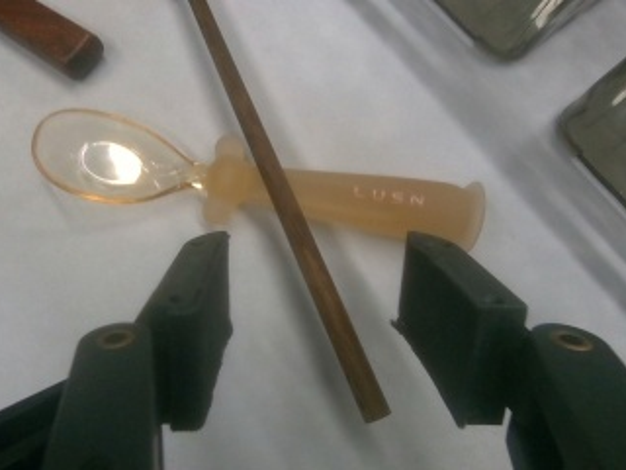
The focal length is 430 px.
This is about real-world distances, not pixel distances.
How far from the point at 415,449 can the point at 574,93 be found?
5.10 inches

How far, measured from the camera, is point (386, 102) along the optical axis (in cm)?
14.8

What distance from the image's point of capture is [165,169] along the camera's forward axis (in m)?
0.134

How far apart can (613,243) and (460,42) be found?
0.084m

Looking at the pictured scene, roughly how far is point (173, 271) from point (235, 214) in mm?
54

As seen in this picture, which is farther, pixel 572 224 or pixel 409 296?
pixel 572 224

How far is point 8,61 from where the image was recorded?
0.140m

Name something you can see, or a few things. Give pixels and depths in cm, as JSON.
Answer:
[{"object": "amber plastic spoon", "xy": [353, 196], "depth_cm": 12.4}]

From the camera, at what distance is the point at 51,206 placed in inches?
5.04

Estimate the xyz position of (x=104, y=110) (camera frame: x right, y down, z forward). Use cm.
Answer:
(-7.0, -4.2, 13.8)

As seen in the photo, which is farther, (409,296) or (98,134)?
(98,134)

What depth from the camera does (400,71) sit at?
151 mm

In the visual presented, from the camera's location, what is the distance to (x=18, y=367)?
0.378 ft

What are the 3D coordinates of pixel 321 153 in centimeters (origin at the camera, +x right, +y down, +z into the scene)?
(0.3, -2.7, 14.1)

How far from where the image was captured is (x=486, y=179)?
5.63 inches

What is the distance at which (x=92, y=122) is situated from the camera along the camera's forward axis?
13.7cm

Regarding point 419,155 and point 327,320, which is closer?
point 327,320

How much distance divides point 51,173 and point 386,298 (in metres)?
0.113
